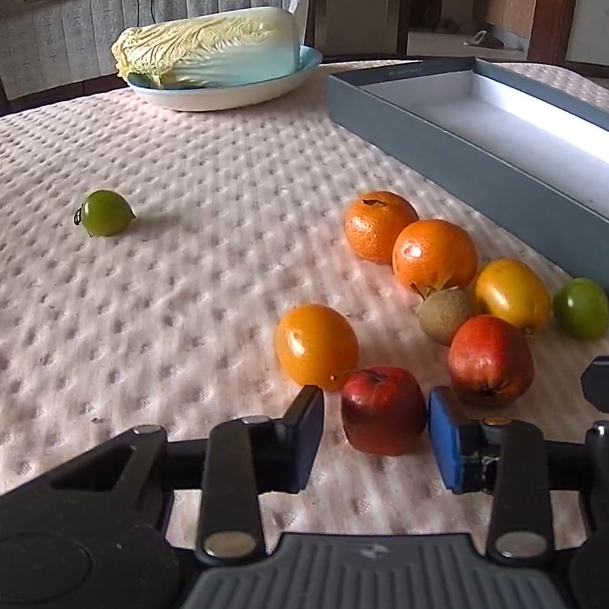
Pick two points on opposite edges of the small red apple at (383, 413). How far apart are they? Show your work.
Real span: about 3.1 cm
Edge pixels: (382, 365), (385, 455)
Apparent span = sqrt((385 - 382)^2 + (455 - 365)^2) = 90 px
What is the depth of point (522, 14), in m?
2.756
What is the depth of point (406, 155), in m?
0.338
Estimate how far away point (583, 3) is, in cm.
224.1
